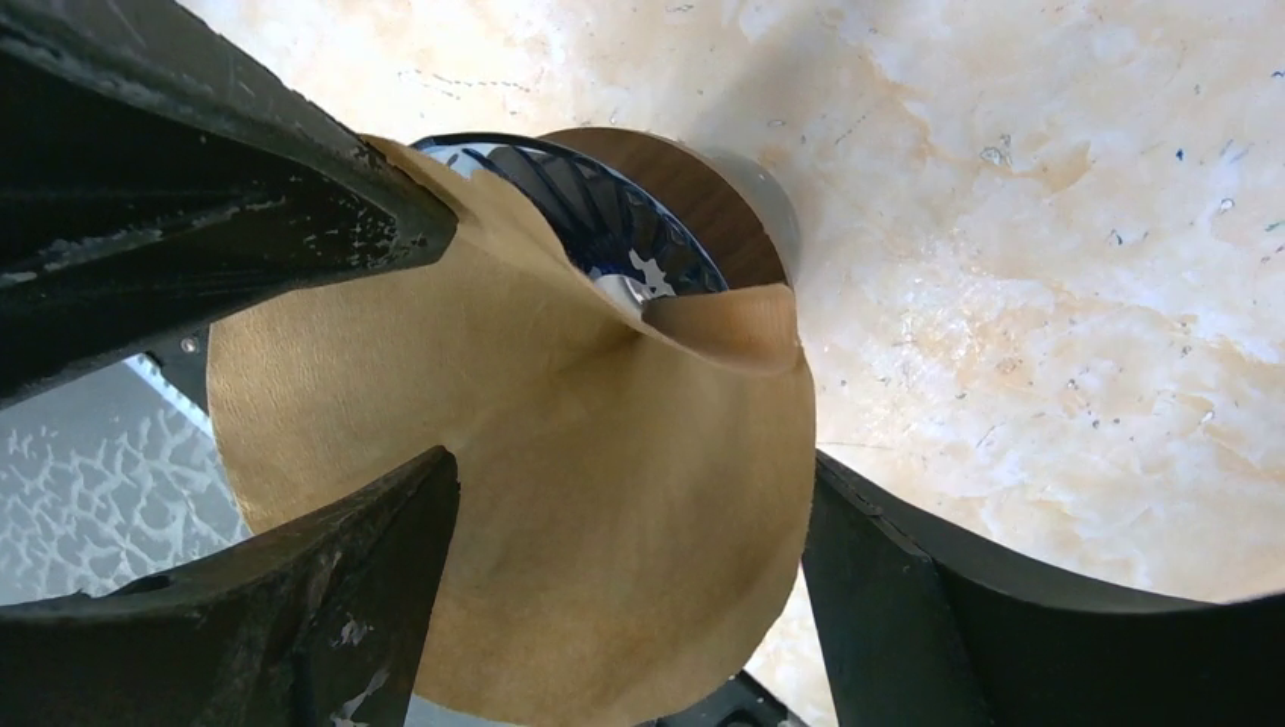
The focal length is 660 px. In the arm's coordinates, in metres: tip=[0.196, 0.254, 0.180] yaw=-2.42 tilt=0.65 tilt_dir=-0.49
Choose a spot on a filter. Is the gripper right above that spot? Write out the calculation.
Filter: pixel (576, 515)
Where the gripper would land: (625, 458)
Error right in the picture ≈ -0.002 m
Error up in the picture ≈ -0.001 m
Picture right, in the arm's axes = (cos(yaw), sin(yaw)) = (cos(-2.42), sin(-2.42)) = (-0.751, -0.661)
Picture up, in the arm's axes = (-sin(yaw), cos(yaw)) = (0.661, -0.751)
Move = error right * picture right + error up * picture up = -0.002 * (-0.751, -0.661) + (-0.001) * (0.661, -0.751) = (0.001, 0.002) m
Target = tip + move = (0.196, 0.254) + (0.001, 0.002) = (0.197, 0.256) m
Length of the move = sqrt(0.001^2 + 0.002^2) = 0.002 m
Lined up (within 0.02 m)? 0.002 < 0.02, so yes
